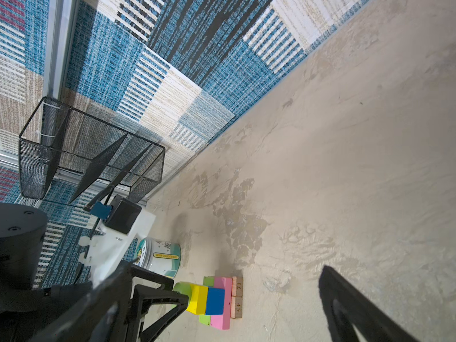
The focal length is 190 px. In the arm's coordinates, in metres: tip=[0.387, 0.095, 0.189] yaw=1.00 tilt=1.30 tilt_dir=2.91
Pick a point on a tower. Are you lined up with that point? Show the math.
Tower: pixel (215, 298)
Going straight down, the gripper lands at: (364, 303)
Gap right in the picture ≈ -0.171 m
Gap up in the picture ≈ 0.016 m
Picture right, in the arm's axes = (cos(yaw), sin(yaw)) = (cos(1.00), sin(1.00)) = (0.540, 0.841)
Picture up, in the arm's axes = (-sin(yaw), cos(yaw)) = (-0.841, 0.540)
Move = gap right * picture right + gap up * picture up = -0.171 * (0.540, 0.841) + 0.016 * (-0.841, 0.540) = (-0.106, -0.135) m
Target = tip + move = (0.387, 0.095) + (-0.106, -0.135) = (0.281, -0.040) m
Length of the move = sqrt((-0.106)^2 + (-0.135)^2) = 0.172 m
Lined up (within 0.02 m)? 0.172 >= 0.02, so no
